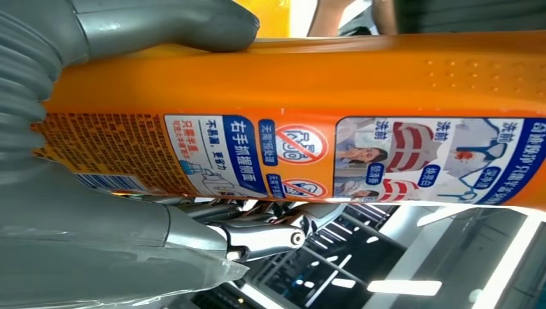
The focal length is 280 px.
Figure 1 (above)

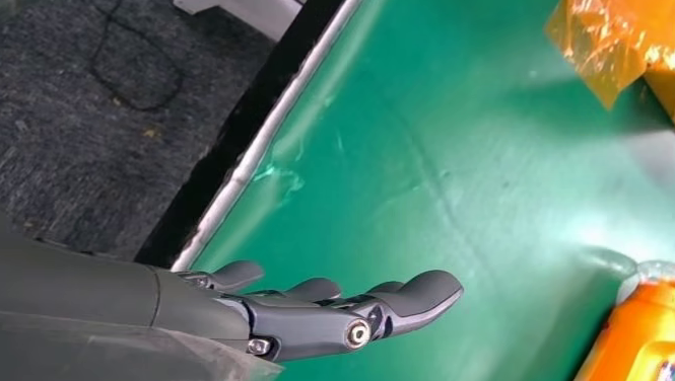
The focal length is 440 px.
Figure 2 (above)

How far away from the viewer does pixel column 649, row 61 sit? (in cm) 44.4
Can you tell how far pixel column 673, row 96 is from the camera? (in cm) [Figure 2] 46.6
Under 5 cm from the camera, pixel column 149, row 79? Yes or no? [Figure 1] No
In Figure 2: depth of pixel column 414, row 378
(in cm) 25.2
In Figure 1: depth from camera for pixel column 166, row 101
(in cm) 9.1
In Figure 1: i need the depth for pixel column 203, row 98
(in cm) 8.9
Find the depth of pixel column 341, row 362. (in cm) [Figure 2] 21.5
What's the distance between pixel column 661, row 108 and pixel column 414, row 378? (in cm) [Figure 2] 42.4
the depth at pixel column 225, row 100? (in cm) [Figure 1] 8.8
